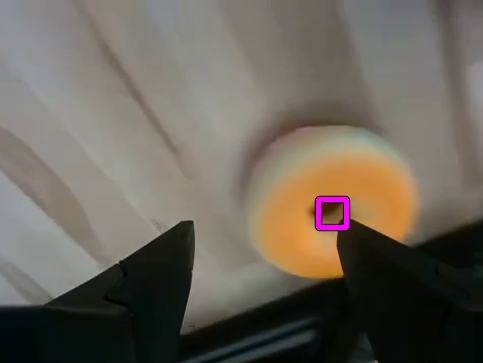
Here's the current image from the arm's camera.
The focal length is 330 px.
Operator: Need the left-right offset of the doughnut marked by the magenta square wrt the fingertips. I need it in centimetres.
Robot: 3.2 cm to the right.
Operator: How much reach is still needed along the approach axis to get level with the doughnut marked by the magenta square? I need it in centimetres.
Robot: 4.6 cm.
